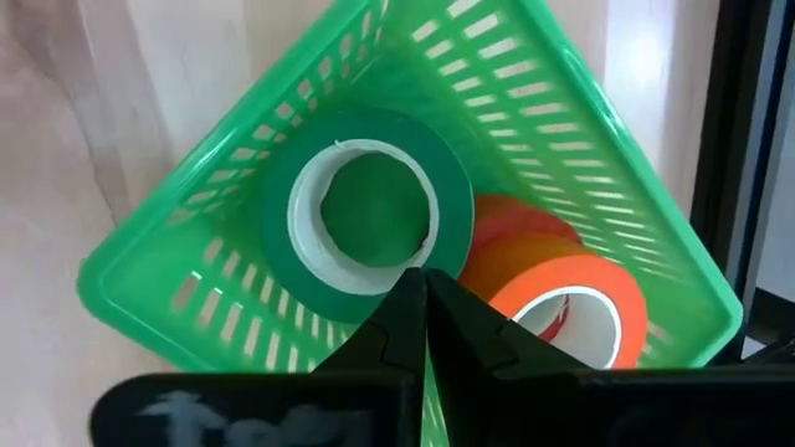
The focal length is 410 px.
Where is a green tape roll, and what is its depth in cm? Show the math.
Location: (304, 243)
Endpoints: (264, 254), (459, 162)
Span in pixels = √((459 - 264)² + (254 - 162)²) = 216 px
Actual span ≈ 6.5 cm
Distance from the camera = focal length · actual span / span in pixels = 410 · 6.5 / 216 = 12.3 cm
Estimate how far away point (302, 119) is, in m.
0.120
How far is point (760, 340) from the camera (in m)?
0.210
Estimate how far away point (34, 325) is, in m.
0.135
